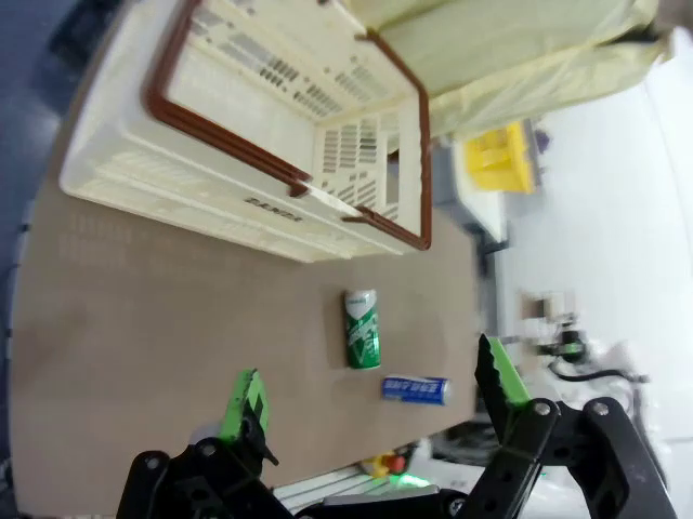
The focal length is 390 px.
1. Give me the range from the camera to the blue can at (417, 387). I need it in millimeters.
696 mm from the camera.
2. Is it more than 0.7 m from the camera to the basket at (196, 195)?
Nope.
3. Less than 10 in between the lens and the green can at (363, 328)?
Nope.
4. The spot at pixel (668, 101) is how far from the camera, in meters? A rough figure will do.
Somewhere near 3.12 m.
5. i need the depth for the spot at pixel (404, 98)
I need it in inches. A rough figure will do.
21 in, roughly.
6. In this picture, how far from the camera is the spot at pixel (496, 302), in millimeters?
It's 4409 mm away.
